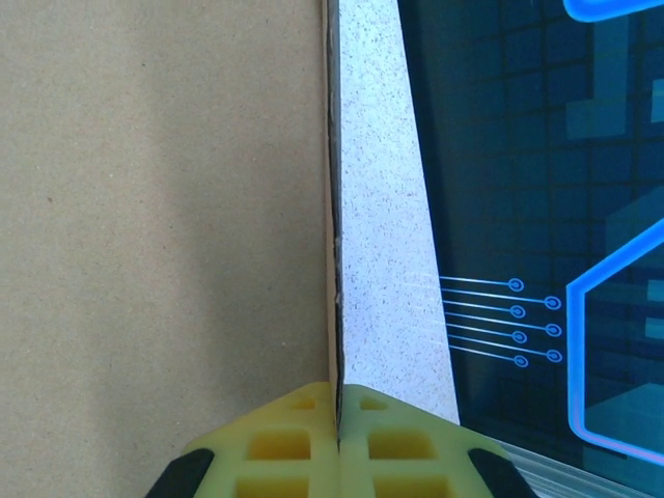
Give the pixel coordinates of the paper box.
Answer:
(157, 208)

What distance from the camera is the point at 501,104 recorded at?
1.325 ft

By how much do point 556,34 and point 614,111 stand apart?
0.277 feet

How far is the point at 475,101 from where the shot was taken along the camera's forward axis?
41.7cm

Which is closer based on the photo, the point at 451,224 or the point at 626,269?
the point at 626,269

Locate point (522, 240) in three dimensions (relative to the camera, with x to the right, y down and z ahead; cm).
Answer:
(21.0, -1.4, 44.9)

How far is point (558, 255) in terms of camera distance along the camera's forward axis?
432mm

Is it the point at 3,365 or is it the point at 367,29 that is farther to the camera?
the point at 367,29

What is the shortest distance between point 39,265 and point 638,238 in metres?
0.467

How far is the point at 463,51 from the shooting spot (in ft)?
1.326

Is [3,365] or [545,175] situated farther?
[545,175]

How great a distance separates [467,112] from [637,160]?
0.527 ft

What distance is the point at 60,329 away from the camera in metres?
0.195

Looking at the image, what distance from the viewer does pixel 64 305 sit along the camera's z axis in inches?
7.72

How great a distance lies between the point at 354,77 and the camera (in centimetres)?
35.9

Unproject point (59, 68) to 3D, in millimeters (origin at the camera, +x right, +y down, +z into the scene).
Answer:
(-128, -86, 187)

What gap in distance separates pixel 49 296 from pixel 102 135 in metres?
0.083

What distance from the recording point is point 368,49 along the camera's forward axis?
1.220ft
